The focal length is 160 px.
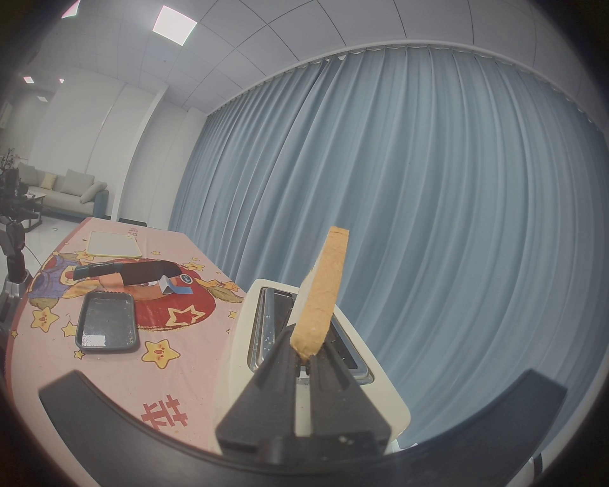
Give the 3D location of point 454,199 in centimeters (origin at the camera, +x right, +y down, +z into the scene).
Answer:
(70.5, -20.7, 59.5)

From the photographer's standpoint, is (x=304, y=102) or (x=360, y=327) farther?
(x=304, y=102)

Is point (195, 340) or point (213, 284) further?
point (213, 284)

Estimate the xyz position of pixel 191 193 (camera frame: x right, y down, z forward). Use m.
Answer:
(-1.827, -0.804, 2.286)

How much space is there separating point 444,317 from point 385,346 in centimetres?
31.5

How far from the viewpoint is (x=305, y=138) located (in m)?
1.14

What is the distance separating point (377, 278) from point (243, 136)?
1.93m

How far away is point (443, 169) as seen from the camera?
622mm

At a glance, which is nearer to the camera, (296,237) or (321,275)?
(321,275)

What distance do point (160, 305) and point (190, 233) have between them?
2256 mm

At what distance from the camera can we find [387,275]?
72.6 cm

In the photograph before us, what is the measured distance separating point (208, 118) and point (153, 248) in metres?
3.75

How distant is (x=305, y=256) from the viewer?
99.1cm

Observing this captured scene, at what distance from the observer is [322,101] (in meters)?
1.03

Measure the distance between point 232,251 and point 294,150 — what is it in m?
0.97

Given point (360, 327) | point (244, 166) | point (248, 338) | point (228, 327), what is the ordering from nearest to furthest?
point (248, 338)
point (228, 327)
point (360, 327)
point (244, 166)

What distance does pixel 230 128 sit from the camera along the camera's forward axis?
188.5 centimetres

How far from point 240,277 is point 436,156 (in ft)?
4.92

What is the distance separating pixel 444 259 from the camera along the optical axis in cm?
59.8

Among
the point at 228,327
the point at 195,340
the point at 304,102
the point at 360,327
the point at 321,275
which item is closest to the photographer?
the point at 321,275

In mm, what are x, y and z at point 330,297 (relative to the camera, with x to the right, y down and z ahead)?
(11, 24, 69)

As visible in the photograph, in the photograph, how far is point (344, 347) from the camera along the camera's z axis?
5.50 inches

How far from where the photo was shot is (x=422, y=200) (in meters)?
0.66
